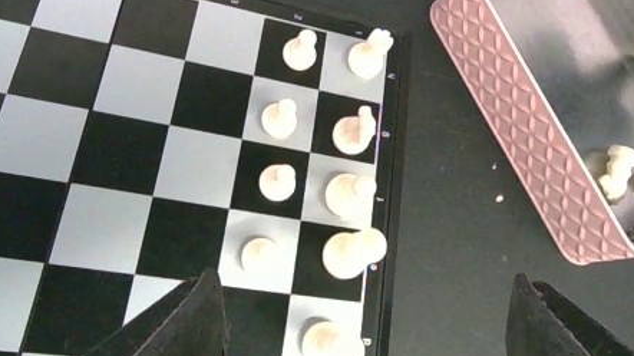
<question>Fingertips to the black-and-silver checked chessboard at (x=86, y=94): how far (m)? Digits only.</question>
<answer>0.188</answer>
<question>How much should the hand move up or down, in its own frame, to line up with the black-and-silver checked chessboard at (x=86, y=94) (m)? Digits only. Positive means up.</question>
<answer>-0.023</answer>
